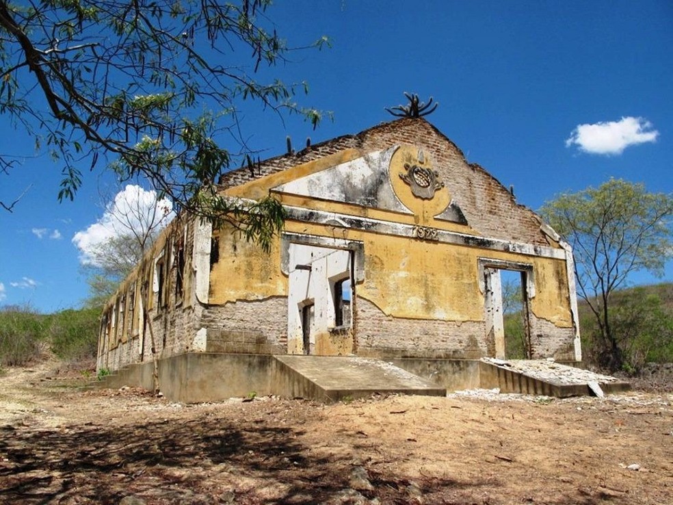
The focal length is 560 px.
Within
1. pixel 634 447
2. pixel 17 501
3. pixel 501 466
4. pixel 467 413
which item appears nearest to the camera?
pixel 17 501

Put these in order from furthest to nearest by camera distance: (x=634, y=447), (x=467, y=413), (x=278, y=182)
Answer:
(x=278, y=182) > (x=467, y=413) > (x=634, y=447)

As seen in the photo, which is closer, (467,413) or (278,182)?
(467,413)

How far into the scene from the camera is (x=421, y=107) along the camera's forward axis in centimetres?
1436

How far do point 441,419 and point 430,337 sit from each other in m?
5.88

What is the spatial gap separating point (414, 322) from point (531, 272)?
402 centimetres

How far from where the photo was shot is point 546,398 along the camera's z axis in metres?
10.4

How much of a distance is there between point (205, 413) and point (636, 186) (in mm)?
18760

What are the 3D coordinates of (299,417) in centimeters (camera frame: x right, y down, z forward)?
(-47, 208, 705)

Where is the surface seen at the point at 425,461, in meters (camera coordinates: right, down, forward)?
(0.79, 1.87, 4.99)

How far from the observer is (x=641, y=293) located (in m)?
22.8

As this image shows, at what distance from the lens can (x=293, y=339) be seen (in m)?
19.4

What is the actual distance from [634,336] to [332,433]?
1817cm

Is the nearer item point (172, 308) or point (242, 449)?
point (242, 449)

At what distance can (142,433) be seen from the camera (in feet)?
21.3

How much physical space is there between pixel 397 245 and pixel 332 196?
187 cm

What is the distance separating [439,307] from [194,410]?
246 inches

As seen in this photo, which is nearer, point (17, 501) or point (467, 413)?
point (17, 501)

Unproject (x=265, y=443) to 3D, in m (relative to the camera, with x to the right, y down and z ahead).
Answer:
(-0.72, 1.95, 5.68)

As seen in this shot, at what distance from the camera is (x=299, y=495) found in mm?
3979

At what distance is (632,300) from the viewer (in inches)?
859

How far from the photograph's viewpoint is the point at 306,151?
12.1 m

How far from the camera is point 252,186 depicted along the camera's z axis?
1125cm
